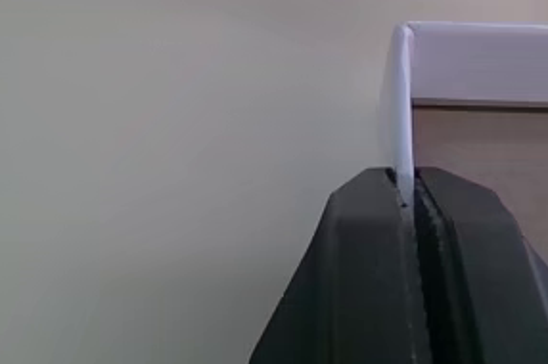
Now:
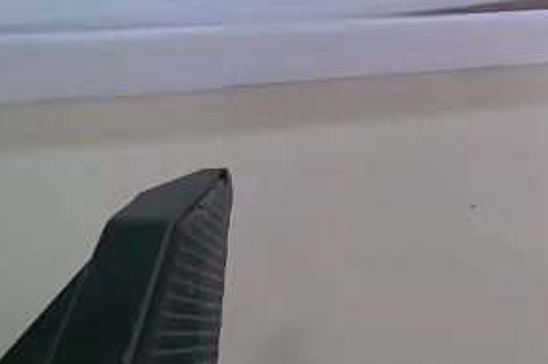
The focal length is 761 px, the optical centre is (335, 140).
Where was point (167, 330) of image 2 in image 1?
on the gripper
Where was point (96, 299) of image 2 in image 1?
on the gripper
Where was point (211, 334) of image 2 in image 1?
on the gripper
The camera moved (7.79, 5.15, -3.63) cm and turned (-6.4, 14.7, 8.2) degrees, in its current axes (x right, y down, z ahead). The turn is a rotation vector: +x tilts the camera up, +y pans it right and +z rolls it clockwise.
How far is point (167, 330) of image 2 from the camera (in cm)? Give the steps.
In image 1: it moves with the camera, so can't triangulate
Depth by eye ≈ 6.8 cm
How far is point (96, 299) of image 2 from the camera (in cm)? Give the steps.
In image 1: it moves with the camera, so can't triangulate
Depth by eye ≈ 6.7 cm
